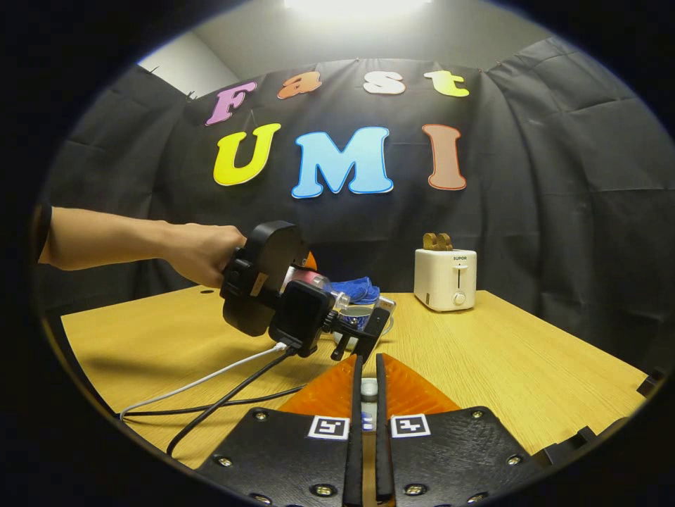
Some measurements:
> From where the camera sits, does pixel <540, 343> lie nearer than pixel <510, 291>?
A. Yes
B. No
A.
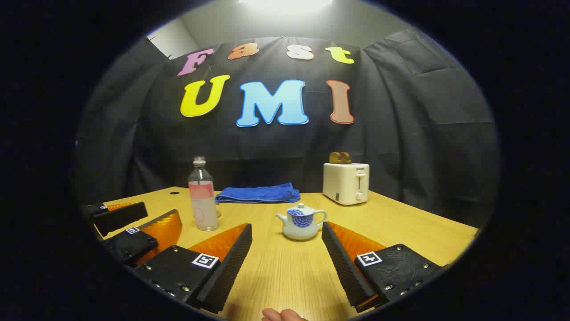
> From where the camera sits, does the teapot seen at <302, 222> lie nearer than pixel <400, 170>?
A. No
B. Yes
B.
